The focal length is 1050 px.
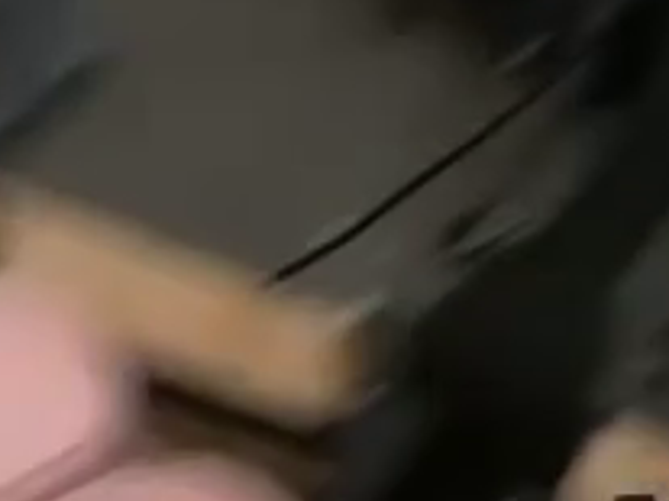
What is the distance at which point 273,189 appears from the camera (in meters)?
2.124

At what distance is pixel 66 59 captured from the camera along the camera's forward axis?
7.378 feet

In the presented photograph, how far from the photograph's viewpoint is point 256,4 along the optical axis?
263.0 cm

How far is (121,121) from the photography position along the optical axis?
84.56 inches

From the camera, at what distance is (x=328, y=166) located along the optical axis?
7.296 feet

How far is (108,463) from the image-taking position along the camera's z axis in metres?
0.286

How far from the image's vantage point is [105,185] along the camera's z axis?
199.3 centimetres
